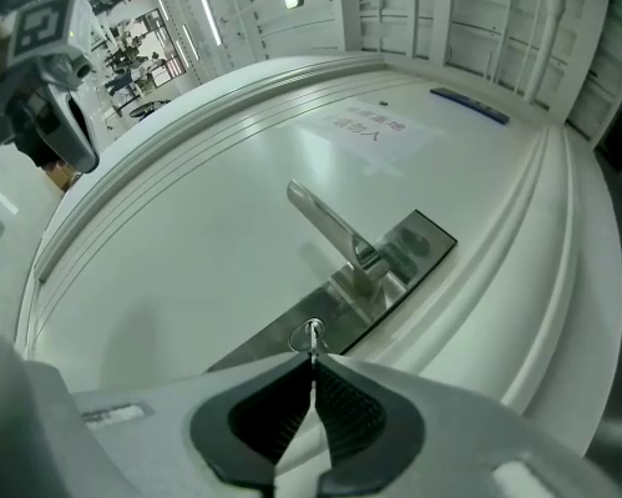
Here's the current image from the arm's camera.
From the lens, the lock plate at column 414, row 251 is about 7.8 inches away.
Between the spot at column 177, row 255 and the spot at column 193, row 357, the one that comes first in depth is the spot at column 193, row 357.
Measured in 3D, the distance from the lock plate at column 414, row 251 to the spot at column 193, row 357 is 11.1 inches.
